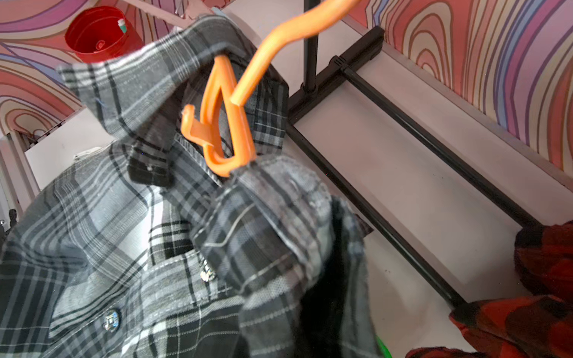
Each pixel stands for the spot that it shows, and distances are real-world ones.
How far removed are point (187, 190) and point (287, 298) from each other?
9.7 centimetres

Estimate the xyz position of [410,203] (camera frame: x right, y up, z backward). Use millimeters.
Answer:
(204, -37, -430)

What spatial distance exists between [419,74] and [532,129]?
20.6 centimetres

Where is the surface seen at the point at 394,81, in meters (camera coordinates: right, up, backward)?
(0.214, 0.182, -0.513)

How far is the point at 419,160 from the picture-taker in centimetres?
45.2

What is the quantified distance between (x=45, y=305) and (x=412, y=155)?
50.4 cm

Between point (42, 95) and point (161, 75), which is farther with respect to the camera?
point (42, 95)

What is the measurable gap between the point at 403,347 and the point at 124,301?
366 millimetres

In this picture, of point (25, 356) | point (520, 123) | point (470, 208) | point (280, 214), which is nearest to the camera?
point (280, 214)

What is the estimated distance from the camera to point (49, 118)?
1.824ft

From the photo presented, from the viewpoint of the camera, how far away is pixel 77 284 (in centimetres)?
18.7

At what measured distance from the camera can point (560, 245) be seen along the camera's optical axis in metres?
0.279

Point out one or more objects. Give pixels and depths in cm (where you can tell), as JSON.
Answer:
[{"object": "red plastic cup", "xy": [97, 34], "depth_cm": 43.1}, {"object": "pale pink plastic clothespin", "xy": [144, 5]}]

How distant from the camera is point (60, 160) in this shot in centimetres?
49.3

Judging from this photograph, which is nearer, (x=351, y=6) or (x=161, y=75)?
(x=351, y=6)

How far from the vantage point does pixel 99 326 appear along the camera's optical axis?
17.3 cm

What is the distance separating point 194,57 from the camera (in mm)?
134

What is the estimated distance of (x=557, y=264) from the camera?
0.277m
